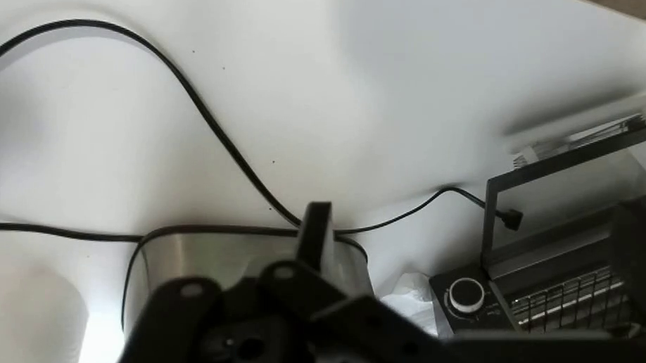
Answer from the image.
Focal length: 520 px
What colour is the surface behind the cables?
White
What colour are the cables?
Black
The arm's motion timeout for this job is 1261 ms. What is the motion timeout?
1261 ms
Would you say the spot at pixel [210, 265] or the black plug seen at [511, 217] is farther from the camera?
The black plug seen at [511, 217].
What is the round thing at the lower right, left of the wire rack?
A control knob
